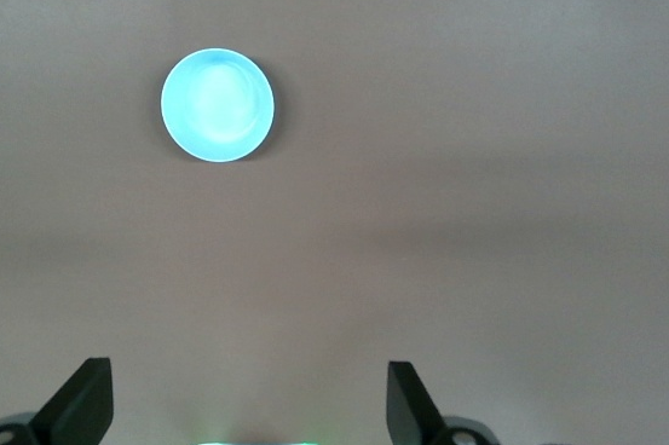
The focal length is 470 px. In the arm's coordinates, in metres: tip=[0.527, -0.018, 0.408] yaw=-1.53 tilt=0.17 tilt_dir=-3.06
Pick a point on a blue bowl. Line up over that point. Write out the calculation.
Blue bowl: at (215, 96)
Where the gripper would land: (269, 154)
Gap right in the image ≈ -0.059 m
Gap up in the image ≈ 0.069 m
Image right, in the arm's axes = (cos(yaw), sin(yaw)) = (cos(-1.53), sin(-1.53)) = (0.041, -0.999)
Image up, in the arm's axes = (-sin(yaw), cos(yaw)) = (0.999, 0.041)
Move = gap right * image right + gap up * image up = -0.059 * (0.041, -0.999) + 0.069 * (0.999, 0.041) = (0.067, 0.062) m
Goal = tip + move = (0.527, -0.018) + (0.067, 0.062) = (0.594, 0.044) m
Length of the move = sqrt(0.067^2 + 0.062^2) = 0.091 m
Lined up before the move (within 0.02 m)? 0.091 >= 0.02, so no
